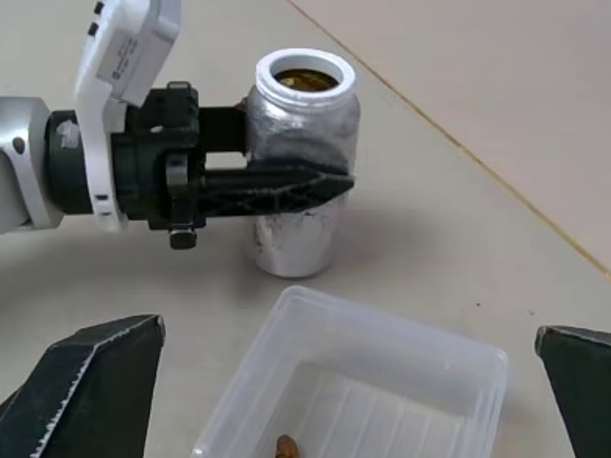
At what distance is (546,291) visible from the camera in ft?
1.089

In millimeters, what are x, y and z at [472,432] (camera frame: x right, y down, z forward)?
(74, 90, 267)

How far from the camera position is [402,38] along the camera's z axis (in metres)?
0.538

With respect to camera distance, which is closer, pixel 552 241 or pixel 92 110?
pixel 92 110

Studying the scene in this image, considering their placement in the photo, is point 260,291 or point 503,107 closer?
point 260,291

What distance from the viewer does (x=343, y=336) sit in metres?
0.302

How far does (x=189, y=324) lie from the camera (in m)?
0.311

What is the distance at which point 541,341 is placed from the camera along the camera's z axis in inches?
4.01

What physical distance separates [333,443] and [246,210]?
0.114 meters

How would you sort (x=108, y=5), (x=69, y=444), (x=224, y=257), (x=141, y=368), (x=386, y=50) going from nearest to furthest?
(x=69, y=444) → (x=141, y=368) → (x=108, y=5) → (x=224, y=257) → (x=386, y=50)

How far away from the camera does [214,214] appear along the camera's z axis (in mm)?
295

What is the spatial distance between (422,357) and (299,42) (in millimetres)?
328

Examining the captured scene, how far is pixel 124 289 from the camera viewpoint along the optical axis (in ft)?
1.068

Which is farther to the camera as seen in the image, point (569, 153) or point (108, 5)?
point (569, 153)

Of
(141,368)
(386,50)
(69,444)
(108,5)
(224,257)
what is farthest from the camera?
(386,50)

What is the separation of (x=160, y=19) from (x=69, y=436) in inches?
8.43

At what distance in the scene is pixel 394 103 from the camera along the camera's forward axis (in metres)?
0.464

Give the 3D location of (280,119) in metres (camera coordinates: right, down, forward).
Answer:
(-0.011, -0.049, 0.287)

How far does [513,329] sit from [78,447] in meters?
0.282

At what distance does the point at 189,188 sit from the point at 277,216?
1.94 inches

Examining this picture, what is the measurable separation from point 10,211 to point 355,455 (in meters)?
0.190

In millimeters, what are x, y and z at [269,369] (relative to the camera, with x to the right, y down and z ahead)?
(-17, 66, 287)

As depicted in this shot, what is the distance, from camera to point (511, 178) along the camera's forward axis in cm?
40.4
